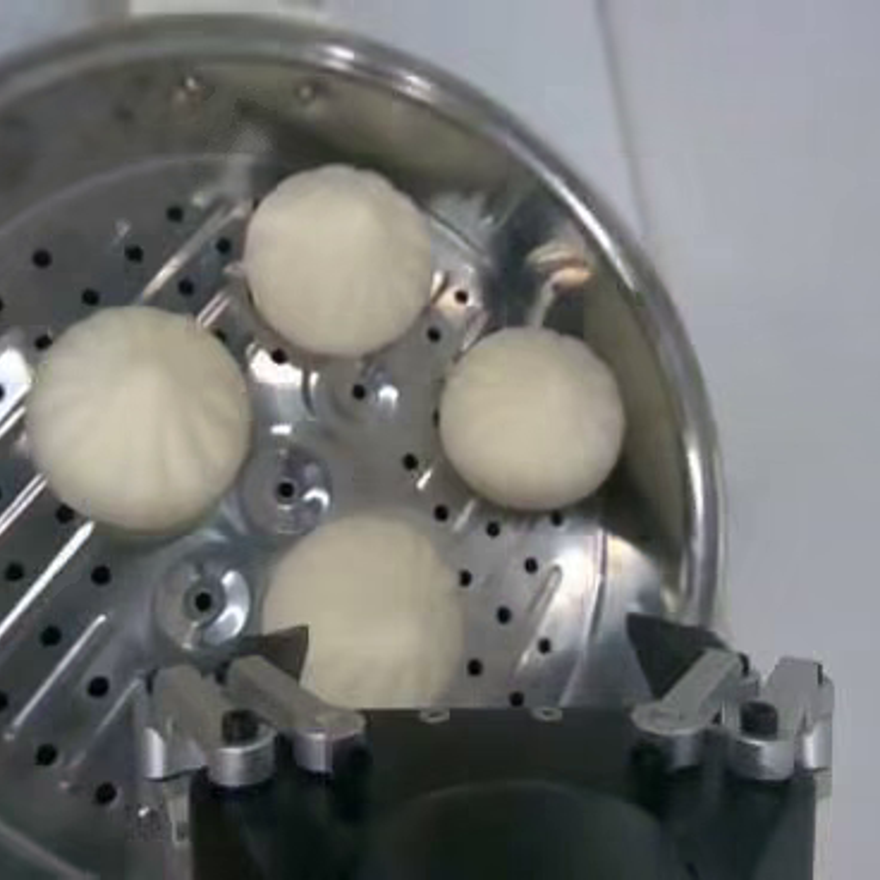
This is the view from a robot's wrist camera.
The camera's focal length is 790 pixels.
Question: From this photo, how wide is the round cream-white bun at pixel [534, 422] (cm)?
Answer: approximately 7.2 cm

